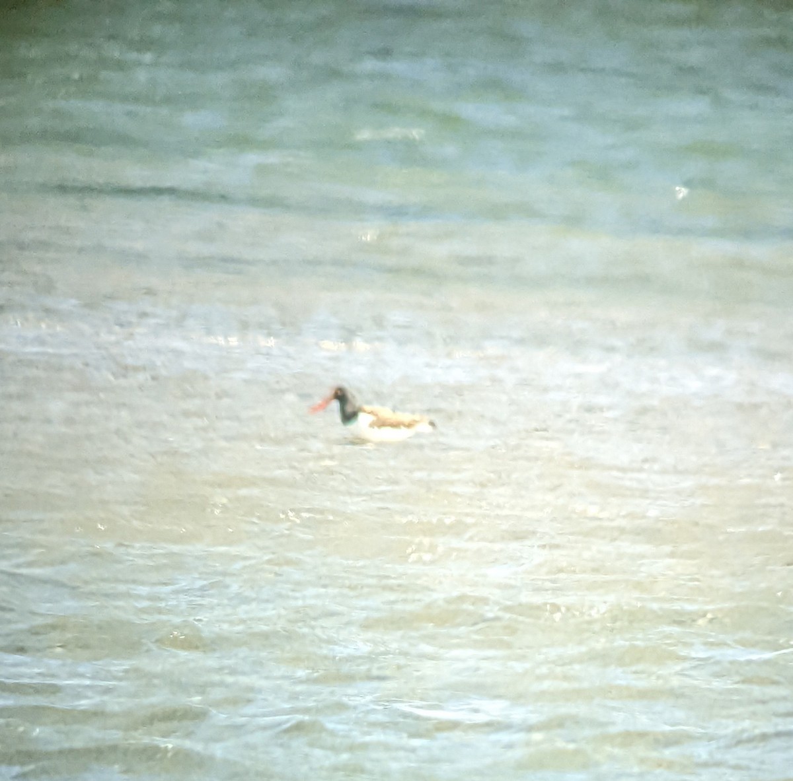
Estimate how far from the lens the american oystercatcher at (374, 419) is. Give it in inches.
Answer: 143.4 in.
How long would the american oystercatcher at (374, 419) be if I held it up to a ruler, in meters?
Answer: It comes to about 0.400 m.
